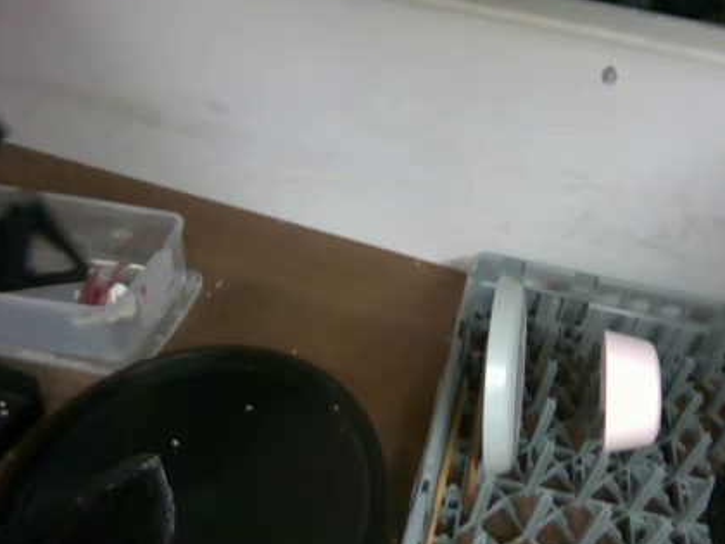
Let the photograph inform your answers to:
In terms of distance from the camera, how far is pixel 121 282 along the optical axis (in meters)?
0.770

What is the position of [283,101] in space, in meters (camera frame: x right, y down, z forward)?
(-0.106, -0.239, 0.805)

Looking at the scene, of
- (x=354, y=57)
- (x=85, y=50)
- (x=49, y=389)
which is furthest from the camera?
(x=85, y=50)

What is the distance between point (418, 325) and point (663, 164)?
1.221 feet

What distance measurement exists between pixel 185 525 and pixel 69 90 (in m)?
0.736

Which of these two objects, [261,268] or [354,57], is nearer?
[354,57]

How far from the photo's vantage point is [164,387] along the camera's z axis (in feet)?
2.189

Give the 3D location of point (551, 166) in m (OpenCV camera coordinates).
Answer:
(0.244, -0.136, 0.698)

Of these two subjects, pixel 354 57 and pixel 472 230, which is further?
pixel 472 230

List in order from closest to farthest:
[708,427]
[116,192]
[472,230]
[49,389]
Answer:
1. [708,427]
2. [49,389]
3. [472,230]
4. [116,192]

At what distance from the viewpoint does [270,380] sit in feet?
2.217

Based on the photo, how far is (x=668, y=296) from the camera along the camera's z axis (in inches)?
26.45

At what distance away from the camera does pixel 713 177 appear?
62.1 cm

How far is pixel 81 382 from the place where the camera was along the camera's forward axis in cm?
67.7

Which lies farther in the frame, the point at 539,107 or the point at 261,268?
the point at 261,268

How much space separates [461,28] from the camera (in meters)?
0.647

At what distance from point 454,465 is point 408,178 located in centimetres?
40.0

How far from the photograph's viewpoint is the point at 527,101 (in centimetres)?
66.3

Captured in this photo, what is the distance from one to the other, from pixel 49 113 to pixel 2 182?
0.451ft

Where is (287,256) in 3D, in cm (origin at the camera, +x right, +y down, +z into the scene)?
(-11.0, -2.3, 86.9)

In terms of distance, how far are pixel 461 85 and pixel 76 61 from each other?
0.609m

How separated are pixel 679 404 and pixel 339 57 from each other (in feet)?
2.001

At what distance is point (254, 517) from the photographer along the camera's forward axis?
551 mm
